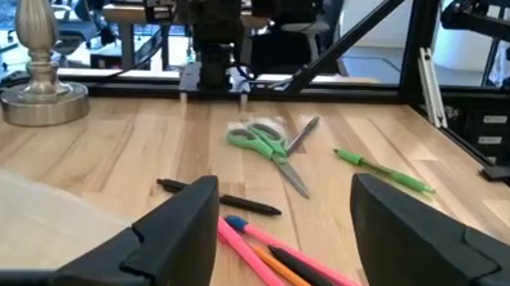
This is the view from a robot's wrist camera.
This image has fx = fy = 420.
[INFO] fingertip proximity the dark pen seen at column 262, row 208 or the long yellow pencil seen at column 276, row 266: The long yellow pencil.
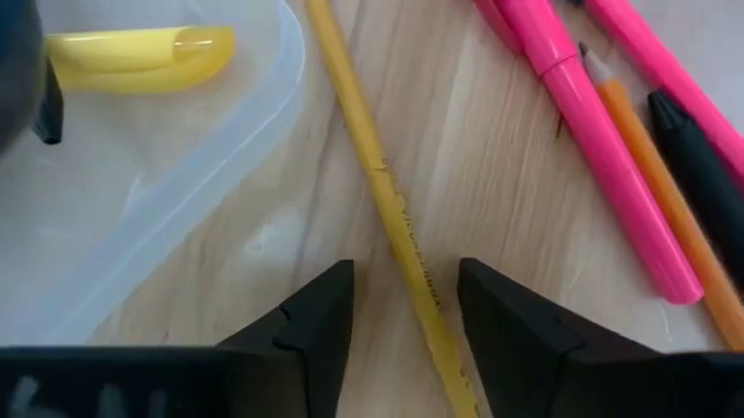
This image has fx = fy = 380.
[INFO] fingertip proximity the yellow pencil seen at column 391, row 204 or the orange pencil seen at column 722, row 296: The yellow pencil.
